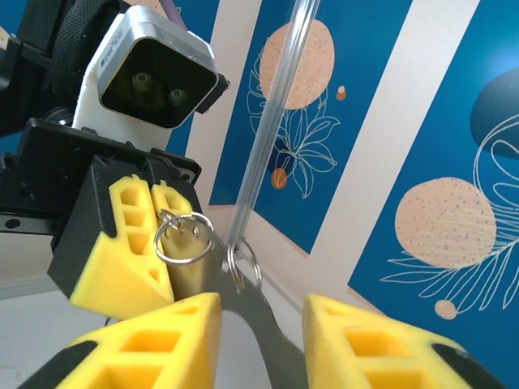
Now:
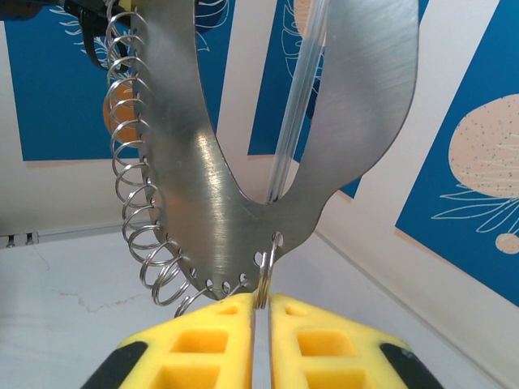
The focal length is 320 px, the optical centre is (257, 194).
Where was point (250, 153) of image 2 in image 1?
[211, 203]
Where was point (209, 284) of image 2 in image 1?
out of view
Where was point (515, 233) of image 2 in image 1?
[451, 300]
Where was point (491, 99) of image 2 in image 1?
[430, 178]
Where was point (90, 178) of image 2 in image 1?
hidden
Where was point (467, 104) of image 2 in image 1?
[410, 180]
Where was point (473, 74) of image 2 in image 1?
[415, 154]
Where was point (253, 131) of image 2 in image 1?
[215, 183]
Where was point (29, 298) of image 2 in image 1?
out of view
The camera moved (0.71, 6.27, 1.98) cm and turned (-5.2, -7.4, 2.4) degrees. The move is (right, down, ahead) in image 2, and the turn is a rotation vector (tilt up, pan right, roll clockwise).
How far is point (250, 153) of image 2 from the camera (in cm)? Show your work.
In image 1: (211, 203)
Lens distortion: small
Corrected for the turn = (211, 203) rotated by (5.2, 7.4, -2.4) degrees = (252, 175)
Disparity in y = 175 - 153 = 22 px
Pixels from centre = 175 - 194 = -19 px
Depth = (focal length * move down - pixels from centre * move ahead) / disparity = (320 * 6.27 - (-19) * 1.98) / 22 = (2006.4 - (-37.62)) / 22 = 2044.02 / 22 = 92.9 cm
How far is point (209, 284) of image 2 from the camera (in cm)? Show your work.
In image 1: out of view, so can't triangulate
Estimated depth ~ 14.5 cm
